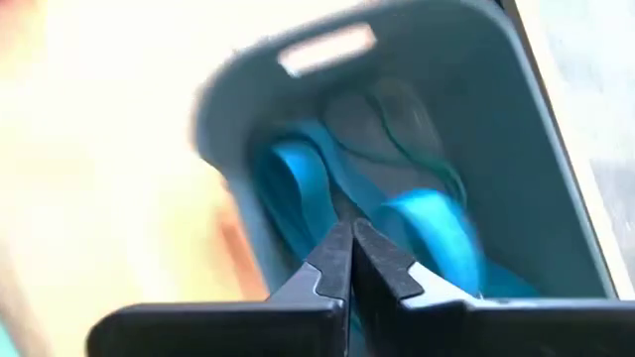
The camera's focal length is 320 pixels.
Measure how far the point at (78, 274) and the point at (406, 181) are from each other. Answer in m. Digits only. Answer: 0.157
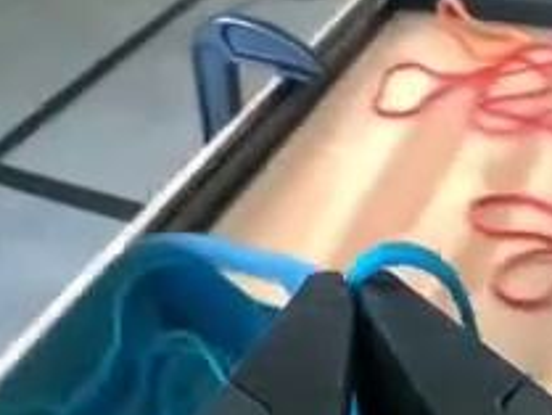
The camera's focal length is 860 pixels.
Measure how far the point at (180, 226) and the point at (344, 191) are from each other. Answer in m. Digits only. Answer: 0.093
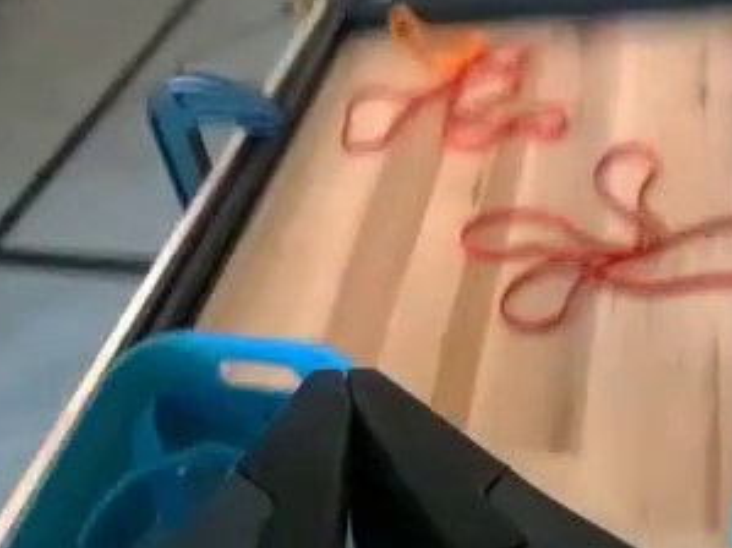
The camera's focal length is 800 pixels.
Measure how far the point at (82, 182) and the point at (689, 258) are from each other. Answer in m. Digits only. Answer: 1.979
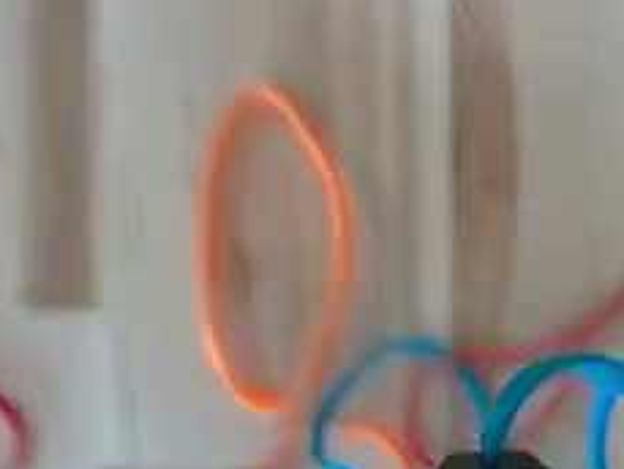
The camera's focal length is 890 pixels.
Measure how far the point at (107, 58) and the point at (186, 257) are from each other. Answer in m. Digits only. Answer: 0.052
